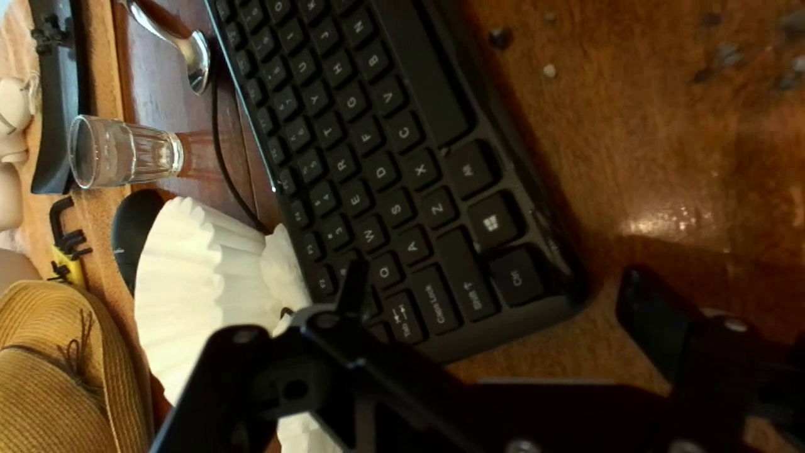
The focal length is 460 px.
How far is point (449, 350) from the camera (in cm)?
20.0
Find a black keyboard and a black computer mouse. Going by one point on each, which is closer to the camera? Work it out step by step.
Black keyboard: at (406, 183), depth ≈ 20.6 cm
Black computer mouse: at (138, 209), depth ≈ 37.5 cm
Depths: 20.6 < 37.5
Answer: black keyboard
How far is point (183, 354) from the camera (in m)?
0.296
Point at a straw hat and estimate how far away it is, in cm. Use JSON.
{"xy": [73, 404], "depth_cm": 42.5}
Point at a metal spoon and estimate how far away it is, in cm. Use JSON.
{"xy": [194, 48], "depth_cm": 32.3}
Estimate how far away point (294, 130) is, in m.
0.241
